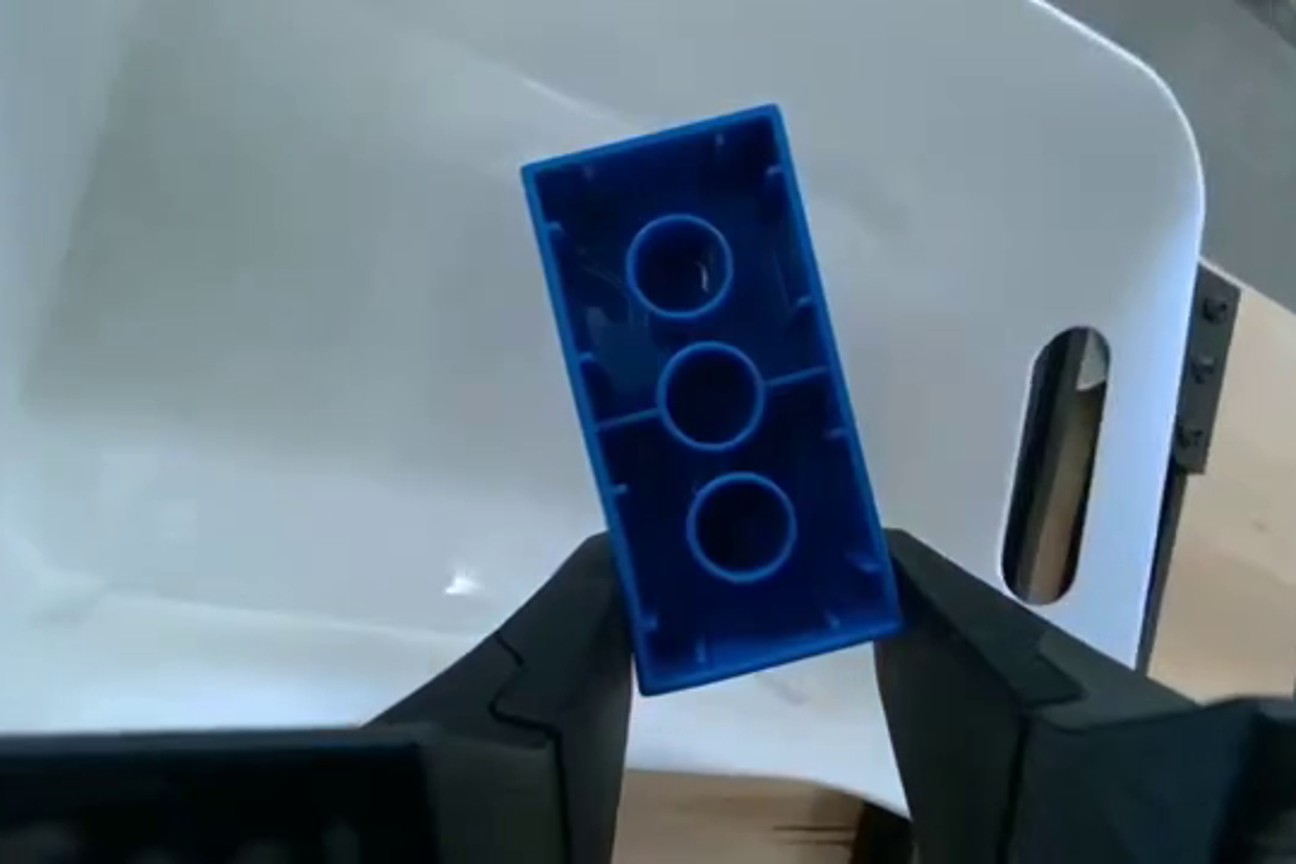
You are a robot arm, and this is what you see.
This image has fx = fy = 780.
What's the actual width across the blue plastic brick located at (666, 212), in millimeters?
29 millimeters.
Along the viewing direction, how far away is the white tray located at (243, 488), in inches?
6.2 inches.
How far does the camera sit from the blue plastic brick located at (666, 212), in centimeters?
8.9 centimeters.
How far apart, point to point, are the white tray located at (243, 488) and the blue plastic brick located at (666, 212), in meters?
0.116 meters.
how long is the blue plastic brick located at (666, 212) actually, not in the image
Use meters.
0.060 meters.
